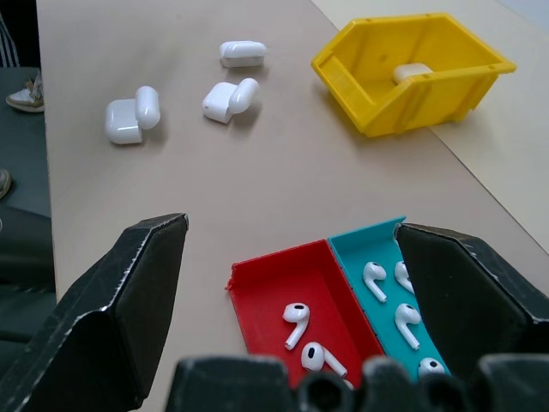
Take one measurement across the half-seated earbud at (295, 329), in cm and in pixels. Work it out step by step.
Physical size ≈ 2.6 cm
Edges: (295, 303), (295, 344)
Size in the image = 344 - 303 = 41 px
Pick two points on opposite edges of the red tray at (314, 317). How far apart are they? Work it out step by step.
Physical size ≈ 7.5 cm
Edges: (245, 342), (357, 303)
Size in the image = √((357 - 245)² + (342 - 303)²) = 119 px
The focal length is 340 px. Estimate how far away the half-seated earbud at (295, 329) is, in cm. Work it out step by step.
Depth = focal length × physical size / size in the image = 340 × 2.6 / 41 = 21.6 cm
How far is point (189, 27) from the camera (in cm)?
44.0
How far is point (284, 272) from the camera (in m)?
0.243
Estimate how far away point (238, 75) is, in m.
0.389
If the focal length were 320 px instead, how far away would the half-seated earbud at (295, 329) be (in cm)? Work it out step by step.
Depth = focal length × physical size / size in the image = 320 × 2.6 / 41 = 20.3 cm
